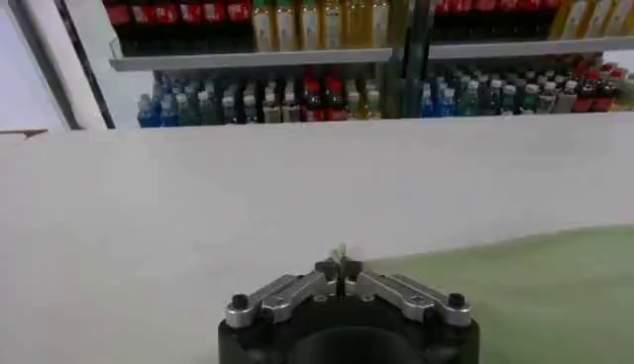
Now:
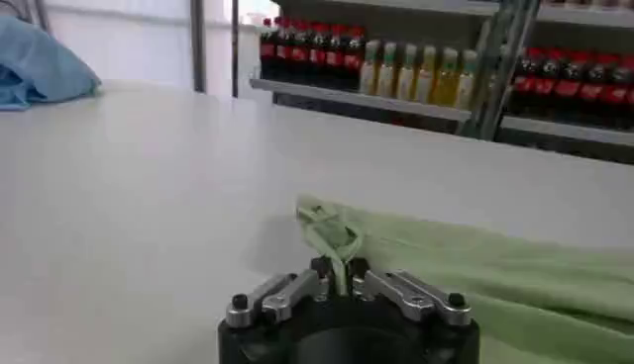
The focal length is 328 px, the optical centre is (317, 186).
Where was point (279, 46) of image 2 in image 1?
[135, 8]
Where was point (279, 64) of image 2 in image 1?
[143, 33]
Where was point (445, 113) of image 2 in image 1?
[364, 56]
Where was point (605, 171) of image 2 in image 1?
[604, 133]
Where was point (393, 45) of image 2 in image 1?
out of view
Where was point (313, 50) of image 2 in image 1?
[184, 6]
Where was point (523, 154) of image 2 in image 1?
[503, 132]
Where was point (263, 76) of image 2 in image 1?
[126, 53]
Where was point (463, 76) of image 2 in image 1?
[375, 6]
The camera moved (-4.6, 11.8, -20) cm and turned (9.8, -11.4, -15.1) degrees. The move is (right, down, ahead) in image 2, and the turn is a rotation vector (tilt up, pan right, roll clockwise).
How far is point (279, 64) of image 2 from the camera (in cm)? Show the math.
In image 1: (143, 33)
Lens distortion: small
Without the rotation = (143, 33) rotated by (-9.8, 11.4, 15.1) degrees = (259, 78)
Disparity in x = 259 − 279 = -20 px
Pixels from centre = 259 − 317 = -58 px
Depth = (focal length × move right − pixels from centre × move ahead) ÷ disparity = (328 × (-4.6) − (-58) × (-20)) ÷ (-20) = (-1508.8 − 1160) ÷ (-20) = -2668.8 ÷ (-20) = 133.4 cm
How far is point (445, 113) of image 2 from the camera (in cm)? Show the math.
In image 1: (364, 56)
Lens distortion: small
Without the rotation = (364, 56) rotated by (-9.8, 11.4, 15.1) degrees = (455, 137)
Disparity in y = 137 − 113 = 24 px
Pixels from centre = 137 − 186 = -49 px
Depth = (focal length × move down − pixels from centre × move ahead) ÷ disparity = (328 × 11.8 − (-49) × (-20)) ÷ 24 = (3870.4 − 980) ÷ 24 = 2890.4 ÷ 24 = 120.4 cm
